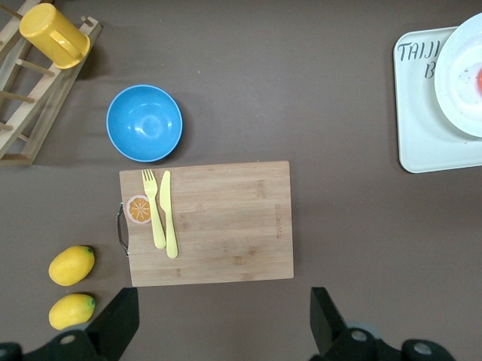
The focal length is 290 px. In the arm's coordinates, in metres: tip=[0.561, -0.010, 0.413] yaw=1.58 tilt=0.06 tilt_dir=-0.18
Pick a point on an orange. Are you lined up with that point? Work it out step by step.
Orange: at (138, 208)
Going straight down, the gripper lands at: (240, 185)
Gap right in the image: about -0.200 m
Gap up in the image: about -0.041 m
Image right, in the arm's axes = (cos(yaw), sin(yaw)) = (cos(1.58), sin(1.58)) = (-0.009, 1.000)
Image up, in the arm's axes = (-sin(yaw), cos(yaw)) = (-1.000, -0.009)
Move = gap right * image right + gap up * image up = -0.200 * (-0.009, 1.000) + (-0.041) * (-1.000, -0.009) = (0.043, -0.200) m
Target = tip + move = (0.561, -0.010) + (0.043, -0.200) = (0.604, -0.210) m
Length of the move = sqrt(0.043^2 + (-0.200)^2) = 0.205 m
Lined up (within 0.02 m)? 0.205 >= 0.02, so no
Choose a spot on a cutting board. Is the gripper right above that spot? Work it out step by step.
Cutting board: at (231, 208)
Going straight down, the gripper lands at: (240, 185)
Gap right in the image: about -0.018 m
Gap up in the image: about -0.045 m
Image right, in the arm's axes = (cos(yaw), sin(yaw)) = (cos(1.58), sin(1.58)) = (-0.009, 1.000)
Image up, in the arm's axes = (-sin(yaw), cos(yaw)) = (-1.000, -0.009)
Move = gap right * image right + gap up * image up = -0.018 * (-0.009, 1.000) + (-0.045) * (-1.000, -0.009) = (0.045, -0.018) m
Target = tip + move = (0.561, -0.010) + (0.045, -0.018) = (0.606, -0.028) m
Length of the move = sqrt(0.045^2 + (-0.018)^2) = 0.048 m
Lined up (within 0.02 m)? 0.048 >= 0.02, so no
